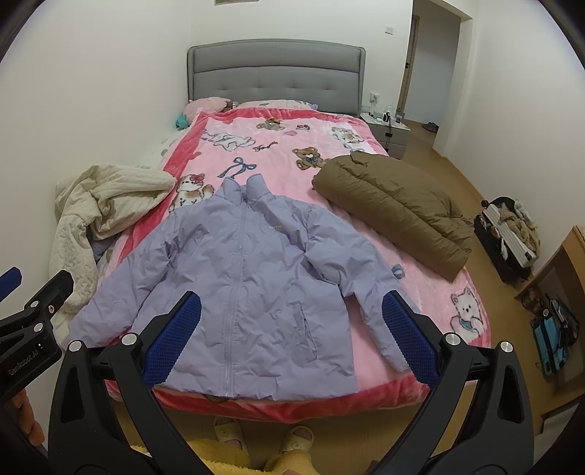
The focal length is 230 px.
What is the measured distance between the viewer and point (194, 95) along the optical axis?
1616mm

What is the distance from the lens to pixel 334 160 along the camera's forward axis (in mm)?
820

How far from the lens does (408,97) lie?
3.114 m

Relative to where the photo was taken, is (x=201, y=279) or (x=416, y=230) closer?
(x=201, y=279)

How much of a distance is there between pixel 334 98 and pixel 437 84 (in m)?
2.922

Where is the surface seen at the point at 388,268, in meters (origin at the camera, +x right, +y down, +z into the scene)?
(0.258, 0.099, 0.551)

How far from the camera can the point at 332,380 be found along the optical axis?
37.2 centimetres

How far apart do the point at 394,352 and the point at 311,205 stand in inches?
19.23

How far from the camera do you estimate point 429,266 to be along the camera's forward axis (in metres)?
0.598

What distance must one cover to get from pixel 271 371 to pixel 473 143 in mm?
2879

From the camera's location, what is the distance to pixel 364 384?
0.384 m

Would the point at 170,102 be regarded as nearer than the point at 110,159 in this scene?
No

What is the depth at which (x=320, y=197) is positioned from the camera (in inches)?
32.52

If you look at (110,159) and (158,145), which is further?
(158,145)

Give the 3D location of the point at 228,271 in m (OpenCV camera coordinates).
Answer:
(-0.158, 0.100, 0.542)

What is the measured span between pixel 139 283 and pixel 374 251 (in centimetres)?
63.2

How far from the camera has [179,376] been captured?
35.2 centimetres
